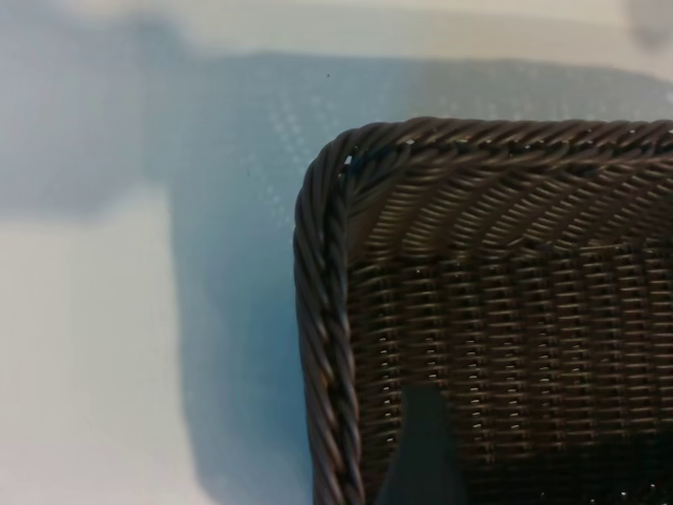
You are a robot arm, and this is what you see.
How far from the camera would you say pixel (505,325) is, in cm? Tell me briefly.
Looks like 22.3 centimetres.
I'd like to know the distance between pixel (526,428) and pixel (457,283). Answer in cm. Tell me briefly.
It comes to 6.6 centimetres.
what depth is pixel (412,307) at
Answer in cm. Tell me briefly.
It's 21.9 centimetres away.
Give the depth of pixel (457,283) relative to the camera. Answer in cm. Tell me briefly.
It's 22.2 centimetres away.
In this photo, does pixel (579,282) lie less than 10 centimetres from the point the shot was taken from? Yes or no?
No.
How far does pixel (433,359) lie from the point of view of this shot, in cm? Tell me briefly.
Close to 22.0 centimetres.
